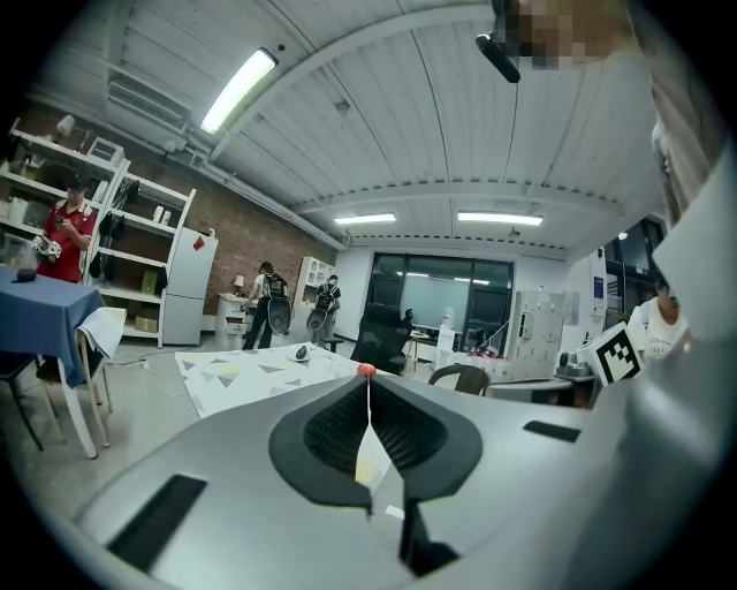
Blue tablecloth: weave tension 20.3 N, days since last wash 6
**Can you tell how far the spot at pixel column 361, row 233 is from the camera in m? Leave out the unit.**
4.53

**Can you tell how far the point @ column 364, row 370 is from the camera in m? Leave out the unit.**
0.64

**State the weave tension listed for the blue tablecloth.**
20.3 N

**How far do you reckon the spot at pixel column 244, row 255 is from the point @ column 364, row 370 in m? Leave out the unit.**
3.28

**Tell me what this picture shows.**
It is a fisheye view from a gripper in a workshop-like room with tables, shelves and several people in the background.

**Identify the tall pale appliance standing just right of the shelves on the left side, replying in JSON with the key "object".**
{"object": "refrigerator"}

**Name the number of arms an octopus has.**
An octopus has eight arms.

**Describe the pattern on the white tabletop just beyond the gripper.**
It has scattered triangles in grey and muted yellowish tones on a white background.

